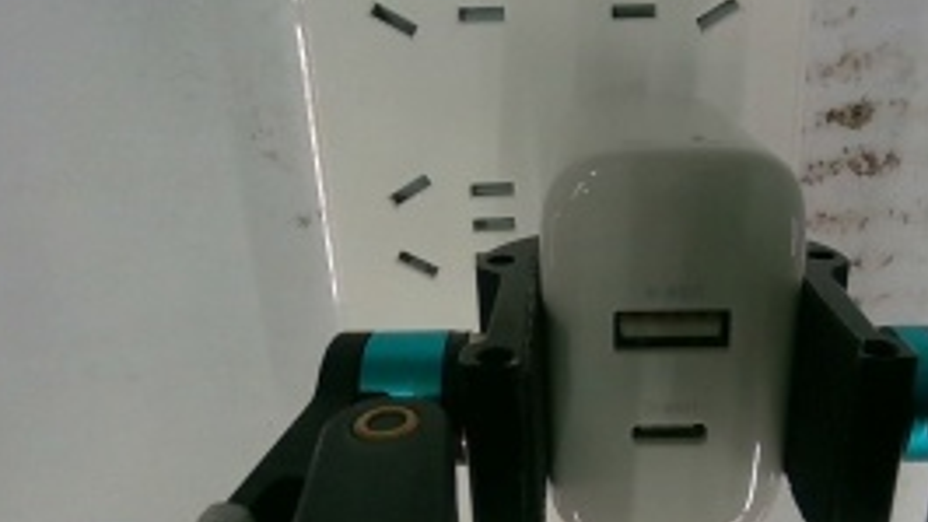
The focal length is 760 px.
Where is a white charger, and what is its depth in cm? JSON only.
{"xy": [670, 232], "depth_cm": 9.1}
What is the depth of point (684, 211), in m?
0.090
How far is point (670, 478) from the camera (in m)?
0.101
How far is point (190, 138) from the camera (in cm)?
15.4
